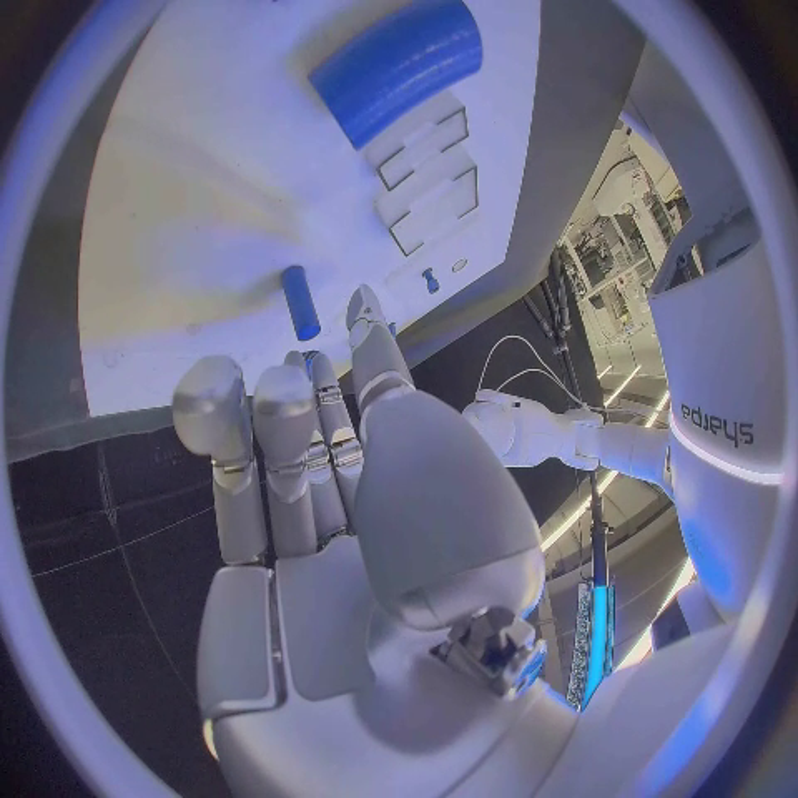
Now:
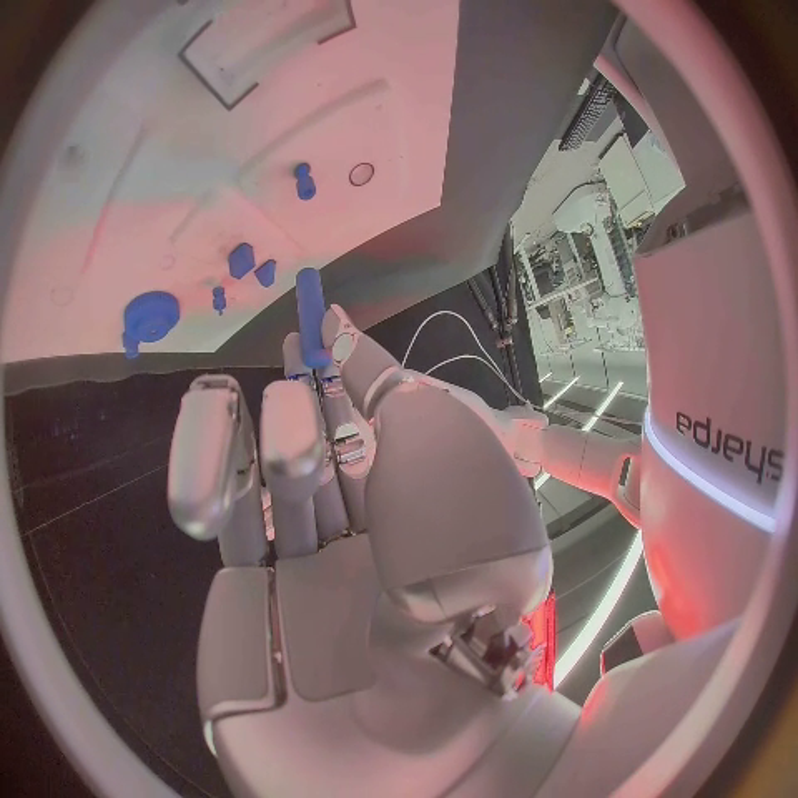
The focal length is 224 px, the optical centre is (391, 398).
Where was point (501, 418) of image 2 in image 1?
[562, 421]
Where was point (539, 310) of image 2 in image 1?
[592, 300]
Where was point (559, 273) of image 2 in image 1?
[608, 258]
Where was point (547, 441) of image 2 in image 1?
[602, 438]
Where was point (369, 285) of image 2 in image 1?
[447, 321]
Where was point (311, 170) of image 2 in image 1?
[434, 272]
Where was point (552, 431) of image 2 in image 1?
[607, 429]
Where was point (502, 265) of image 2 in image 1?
[552, 276]
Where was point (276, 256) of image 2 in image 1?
[393, 320]
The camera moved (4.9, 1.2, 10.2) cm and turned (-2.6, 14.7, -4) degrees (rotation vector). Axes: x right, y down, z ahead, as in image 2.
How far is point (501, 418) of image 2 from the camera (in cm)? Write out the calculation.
Same point in image 1: (562, 421)
Lens distortion: too large to triangulate
Depth ≈ 38.9 cm
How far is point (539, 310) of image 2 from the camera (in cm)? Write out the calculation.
Same point in image 1: (592, 300)
Lens distortion: too large to triangulate
Depth ≈ 302.1 cm
